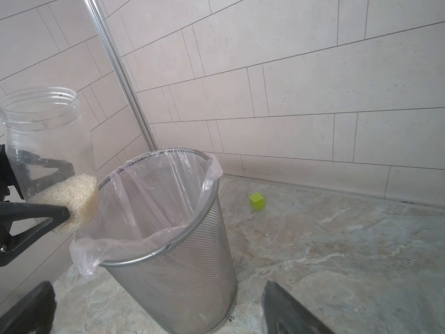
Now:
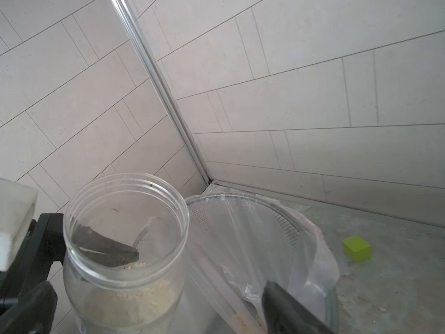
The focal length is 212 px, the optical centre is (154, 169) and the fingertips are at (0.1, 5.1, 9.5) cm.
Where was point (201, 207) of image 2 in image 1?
[151, 161]
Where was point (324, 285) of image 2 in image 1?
[212, 180]
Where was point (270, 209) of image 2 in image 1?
[193, 153]
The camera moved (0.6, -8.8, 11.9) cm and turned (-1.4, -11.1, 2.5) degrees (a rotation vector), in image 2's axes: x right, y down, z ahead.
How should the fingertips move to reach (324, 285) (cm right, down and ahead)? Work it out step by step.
Match in image 1: (212, 180)
Lens distortion: small
Corrected for the turn = (212, 180) rotated by (1.4, 11.1, -2.5) degrees = (260, 172)
Parallax in y = 172 − 285 = -113 px
Pixels from centre = 172 − 169 = 3 px
Depth = (focal length × move down − pixels from centre × move ahead) / parallax = (212 × (-8.8) − 3 × 11.9) / (-113) = (-1865.6 − 35.7) / (-113) = -1901.3 / (-113) = 16.8 cm
Right of the camera ≈ 13.5 cm
Down from the camera ≈ 8.5 cm
From the fingertips = (right, down, depth) − fingertips = (13.5, 8.5, 16.8) − (0.1, 5.1, 9.5) = (13.4, 3.4, 7.3) cm
Between the fingers? no
